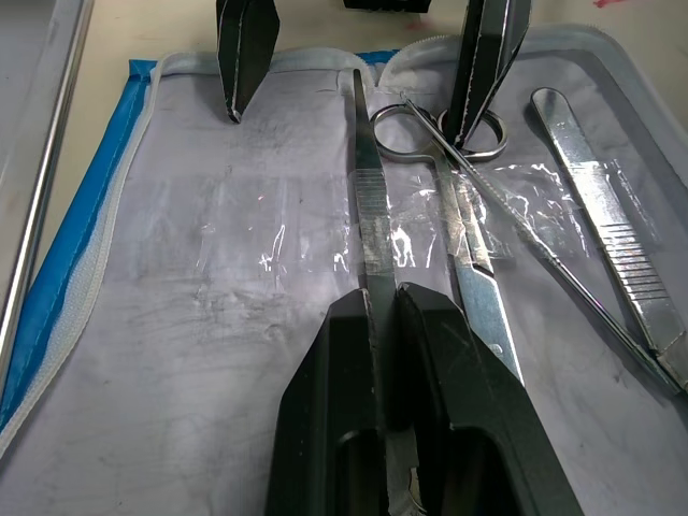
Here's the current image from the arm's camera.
<question>Which is farther out, point (253, 484) or the thin probe at (561, 272)?</question>
<answer>thin probe at (561, 272)</answer>
<question>How far off is the tweezers at (367, 177) from whoever took this picture, in cm? Digits only.</question>
<answer>12.2</answer>
<question>Would you say point (181, 330) lies more than 8 cm from where the camera is?</question>
<answer>Yes</answer>
<question>Determine whether point (540, 232) is positioned at a distance of less than 8 cm from the camera.</question>
<answer>No</answer>
<question>Camera distance of the scalpel handle at (607, 252), in cm? Digits only.</question>
<answer>10.5</answer>
<question>Give me the depth of point (665, 132). I need it in cm. Digits only.</question>
<answer>12.2</answer>
